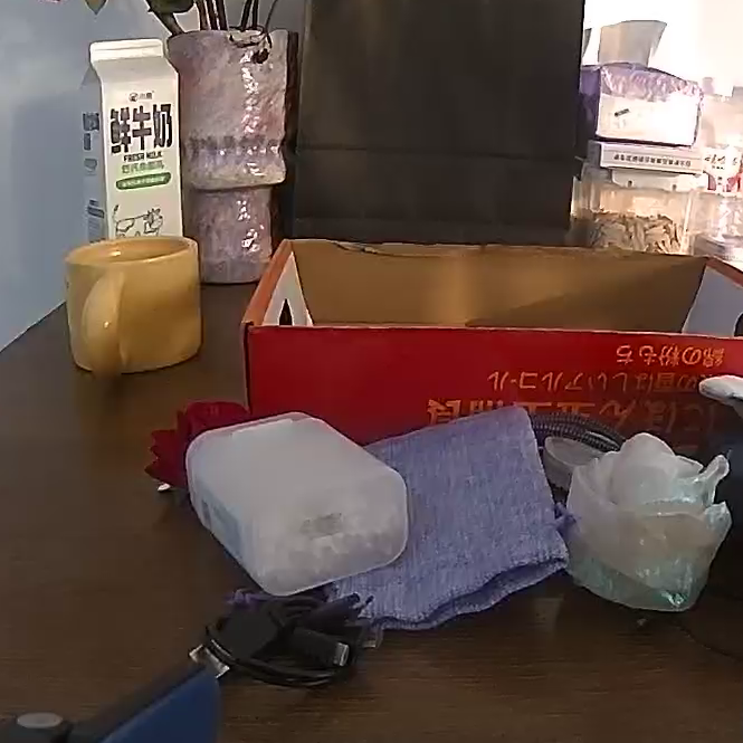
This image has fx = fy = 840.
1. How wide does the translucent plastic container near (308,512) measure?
Around 7.9 cm.
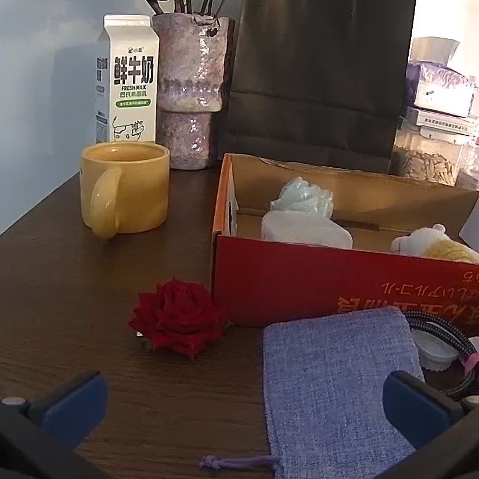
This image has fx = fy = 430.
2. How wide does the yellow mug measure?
Around 9.1 cm.
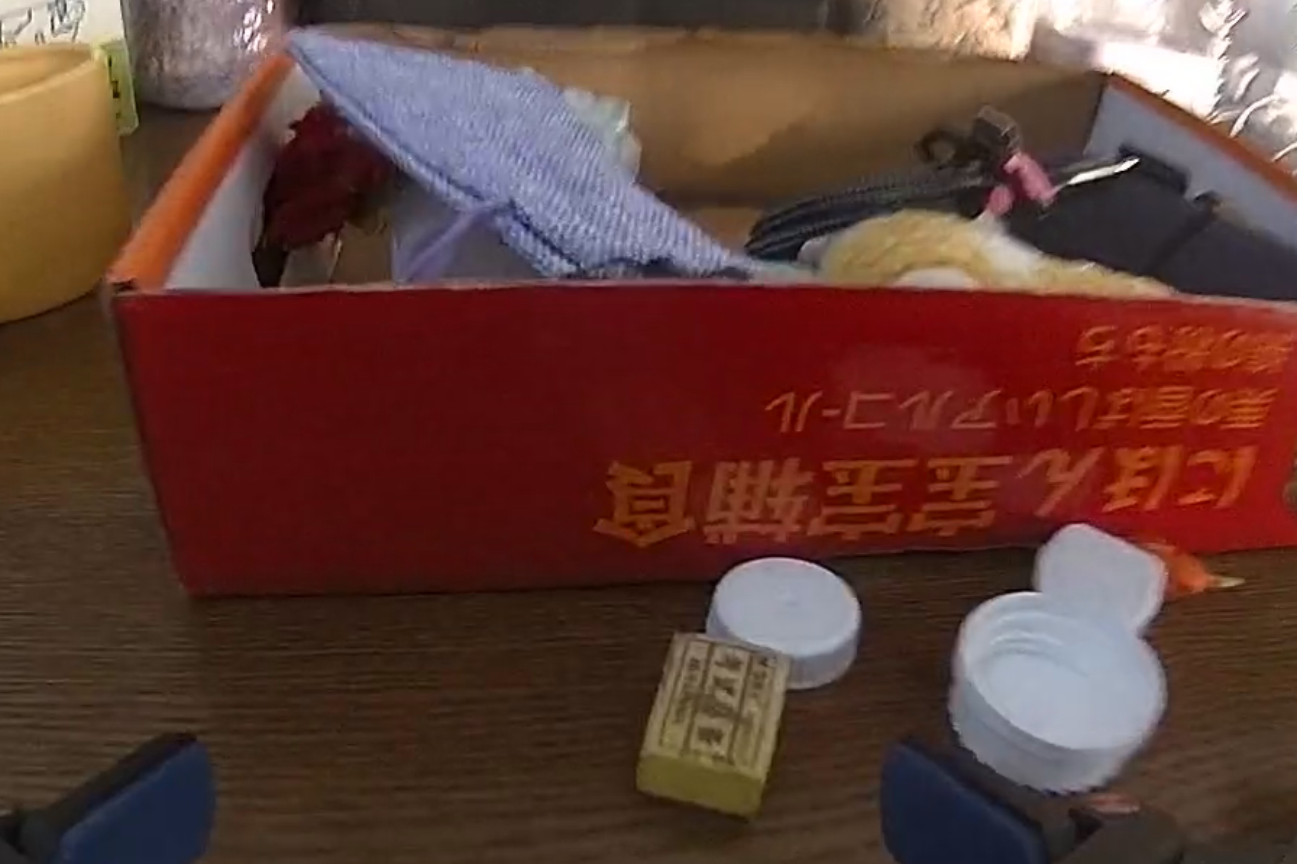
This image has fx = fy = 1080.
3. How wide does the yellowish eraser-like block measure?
Around 2.2 cm.
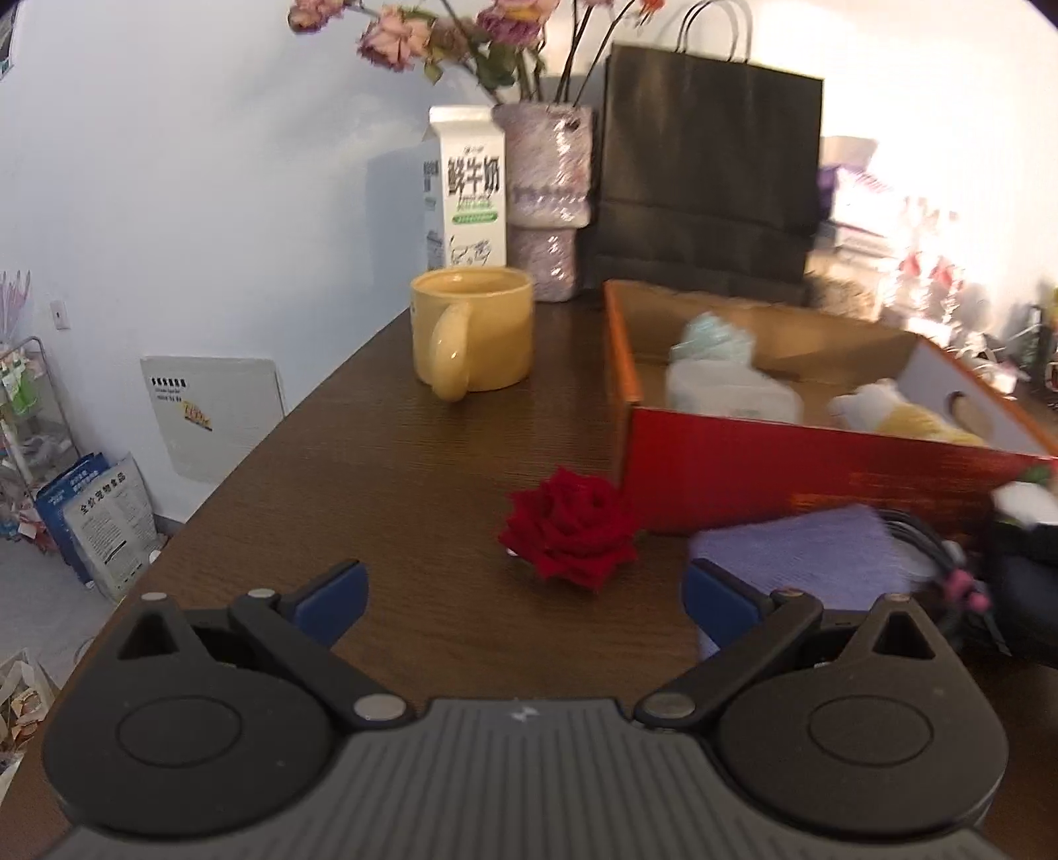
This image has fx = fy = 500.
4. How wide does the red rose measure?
Around 5.5 cm.
